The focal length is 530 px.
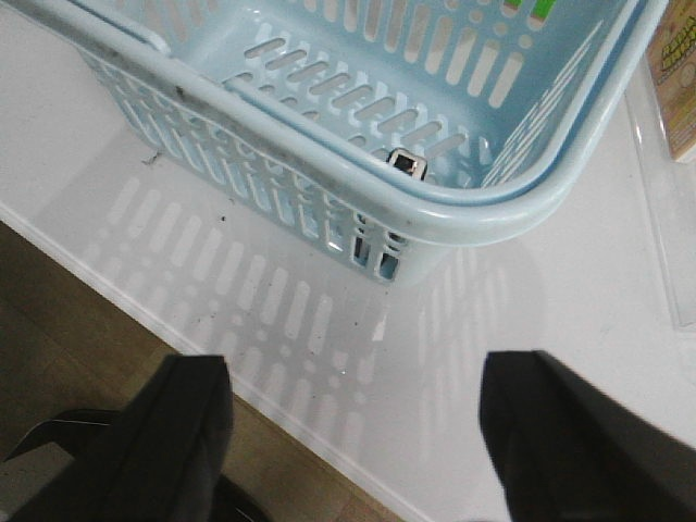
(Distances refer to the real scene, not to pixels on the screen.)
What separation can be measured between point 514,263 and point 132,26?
29.6 cm

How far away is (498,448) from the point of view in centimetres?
9.8

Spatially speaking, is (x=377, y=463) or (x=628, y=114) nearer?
(x=377, y=463)

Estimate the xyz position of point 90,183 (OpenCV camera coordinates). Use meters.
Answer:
(-0.191, -0.049, 0.406)

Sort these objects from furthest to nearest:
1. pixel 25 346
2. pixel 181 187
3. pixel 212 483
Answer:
pixel 25 346
pixel 181 187
pixel 212 483

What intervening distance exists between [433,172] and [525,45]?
0.356 ft

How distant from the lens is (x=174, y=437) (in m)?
0.084

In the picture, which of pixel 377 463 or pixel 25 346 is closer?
pixel 377 463

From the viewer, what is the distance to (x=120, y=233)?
392mm

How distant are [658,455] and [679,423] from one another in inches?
13.97

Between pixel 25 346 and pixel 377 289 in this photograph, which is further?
pixel 25 346

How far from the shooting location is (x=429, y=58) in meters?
0.417

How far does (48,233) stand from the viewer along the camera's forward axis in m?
0.389

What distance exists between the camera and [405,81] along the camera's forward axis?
1.455ft

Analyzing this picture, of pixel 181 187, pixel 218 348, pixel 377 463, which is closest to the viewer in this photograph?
pixel 377 463

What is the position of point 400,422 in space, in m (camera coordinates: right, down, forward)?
(0.037, 0.115, 0.354)

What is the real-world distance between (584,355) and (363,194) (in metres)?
0.253

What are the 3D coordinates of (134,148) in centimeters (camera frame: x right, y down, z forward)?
(-16.3, -7.8, 41.9)

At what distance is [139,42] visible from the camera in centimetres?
22.7

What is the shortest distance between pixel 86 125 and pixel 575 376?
1.397 ft

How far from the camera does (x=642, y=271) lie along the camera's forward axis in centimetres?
40.5

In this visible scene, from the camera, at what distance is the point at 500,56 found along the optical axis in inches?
14.94

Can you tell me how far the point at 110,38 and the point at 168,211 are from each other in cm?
18.6
